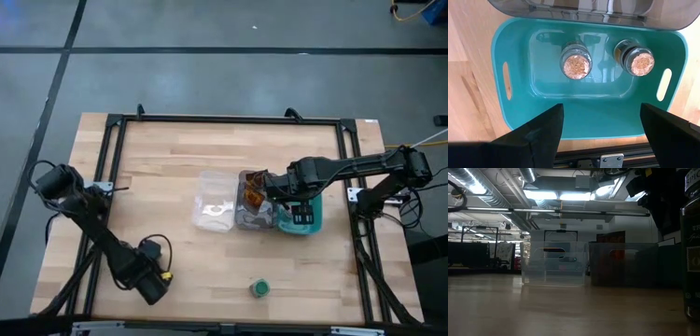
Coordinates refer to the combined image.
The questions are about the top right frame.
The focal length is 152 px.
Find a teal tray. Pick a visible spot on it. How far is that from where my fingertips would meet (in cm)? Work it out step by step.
Where the fingertips would meet: pixel (603, 110), depth ≈ 10.9 cm
Teal tray: pixel (592, 116), depth ≈ 23.7 cm
Forward = object depth − fingertip depth = 23.7 − 10.9 = 12.8 cm
Right of the fingertips ≈ -0.4 cm
Down from the fingertips ≈ 3.2 cm
Distance = √(forward² + right² + down²) = √(12.8² + (-0.4)² + 3.2²) = 13.2 cm
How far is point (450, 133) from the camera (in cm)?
27.1
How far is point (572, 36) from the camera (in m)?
0.218
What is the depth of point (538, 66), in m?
0.230
